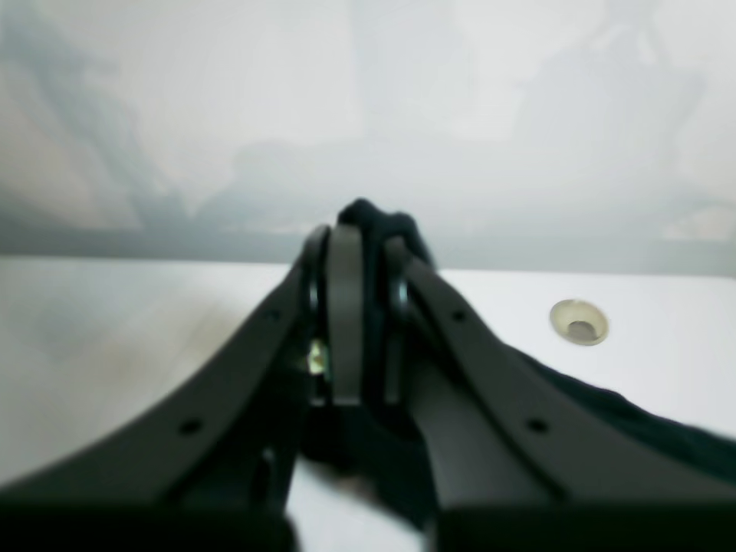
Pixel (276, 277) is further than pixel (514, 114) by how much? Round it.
0.16 meters.
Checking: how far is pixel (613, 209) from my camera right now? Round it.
0.53 meters.
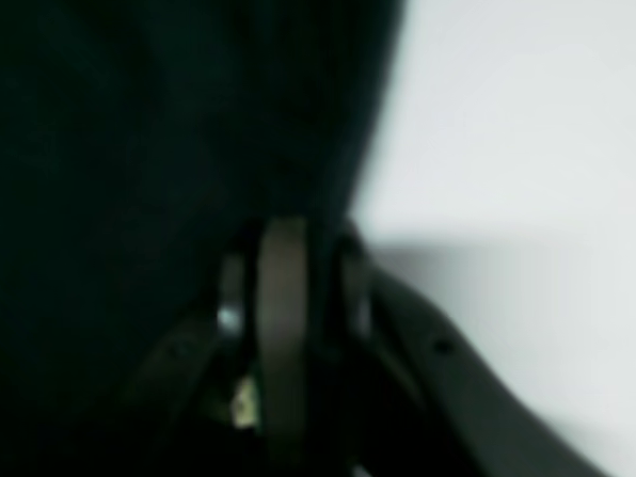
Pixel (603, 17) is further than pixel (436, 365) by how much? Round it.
0.02 meters.
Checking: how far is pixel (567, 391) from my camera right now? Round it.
0.11 meters.
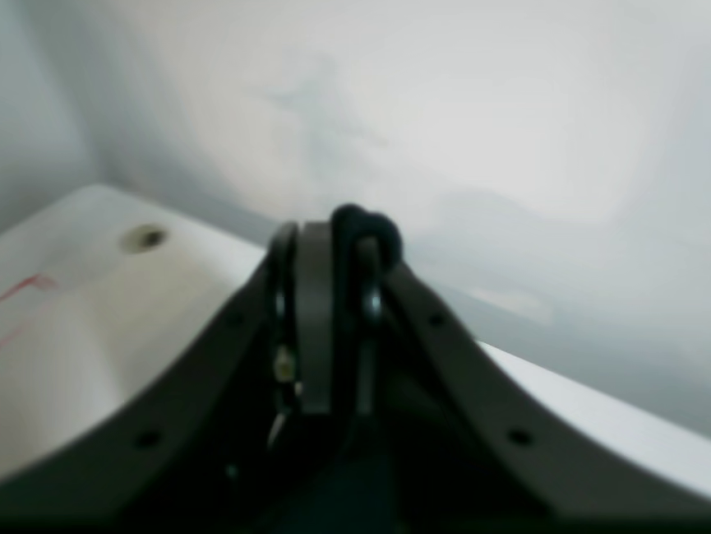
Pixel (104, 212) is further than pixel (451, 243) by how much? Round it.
0.22 meters.
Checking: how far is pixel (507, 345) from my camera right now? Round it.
0.61 meters.
